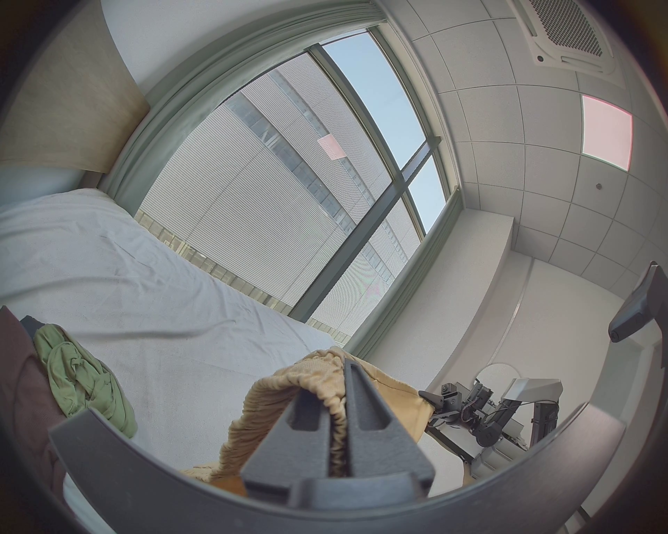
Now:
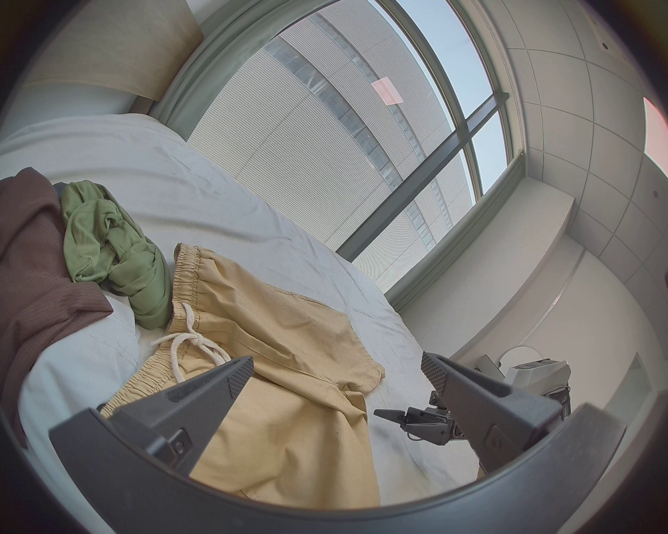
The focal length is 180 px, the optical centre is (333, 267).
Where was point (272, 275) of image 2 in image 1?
[213, 371]
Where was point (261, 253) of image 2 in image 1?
[203, 348]
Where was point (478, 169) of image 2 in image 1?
[417, 212]
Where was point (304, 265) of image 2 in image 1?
[249, 347]
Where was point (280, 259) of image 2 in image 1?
[222, 349]
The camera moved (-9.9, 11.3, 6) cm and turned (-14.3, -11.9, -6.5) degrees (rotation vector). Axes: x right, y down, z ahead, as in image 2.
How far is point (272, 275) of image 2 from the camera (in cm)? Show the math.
Same point in image 1: (213, 371)
Lens distortion: too large to triangulate
Depth by eye ≈ 43.1 cm
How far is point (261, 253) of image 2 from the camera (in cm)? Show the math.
Same point in image 1: (203, 348)
Lens distortion: too large to triangulate
Depth by eye ≈ 47.0 cm
